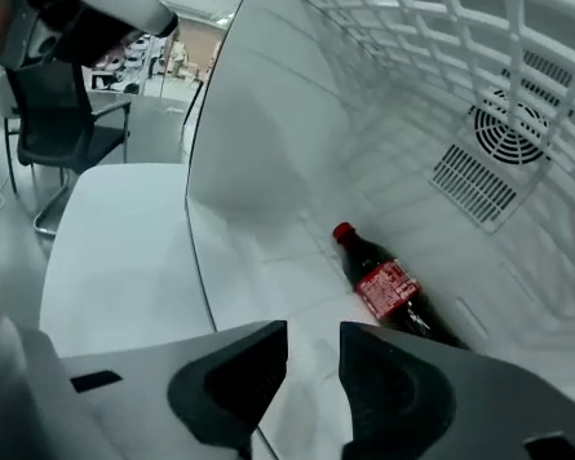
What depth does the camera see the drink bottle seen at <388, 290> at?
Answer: Roughly 0.187 meters from the viewpoint.
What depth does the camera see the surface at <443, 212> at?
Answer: Roughly 0.183 meters from the viewpoint.
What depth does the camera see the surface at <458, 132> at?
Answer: Roughly 0.158 meters from the viewpoint.
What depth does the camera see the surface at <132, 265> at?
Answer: Roughly 0.208 meters from the viewpoint.
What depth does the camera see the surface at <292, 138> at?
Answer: Roughly 0.237 meters from the viewpoint.
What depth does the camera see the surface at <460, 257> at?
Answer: Roughly 0.168 meters from the viewpoint.
